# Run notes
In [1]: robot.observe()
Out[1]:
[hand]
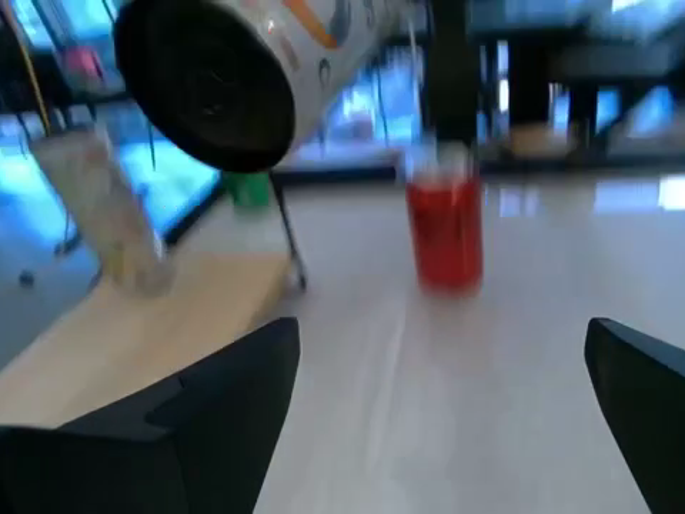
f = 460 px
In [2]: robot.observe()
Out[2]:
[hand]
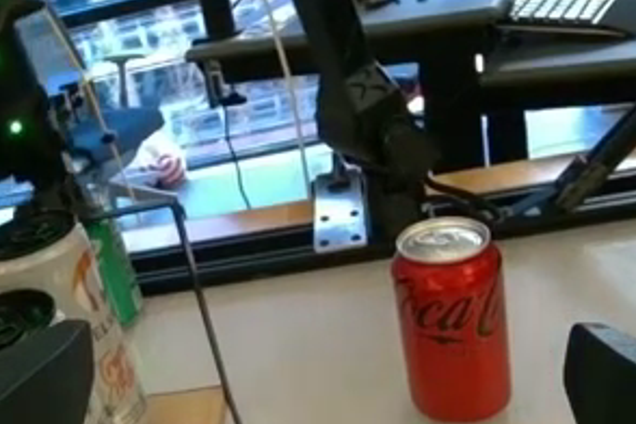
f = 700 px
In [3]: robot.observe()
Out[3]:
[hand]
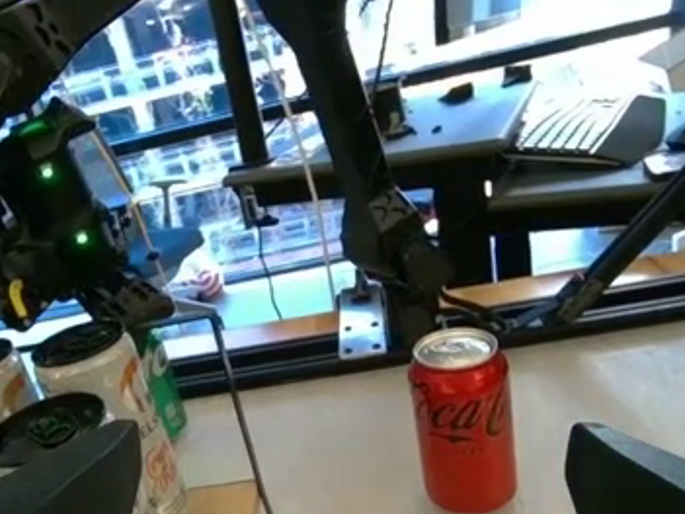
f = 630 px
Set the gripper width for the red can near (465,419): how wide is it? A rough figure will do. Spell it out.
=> Six centimetres.
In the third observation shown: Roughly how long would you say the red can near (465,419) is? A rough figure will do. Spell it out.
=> Thirteen centimetres.
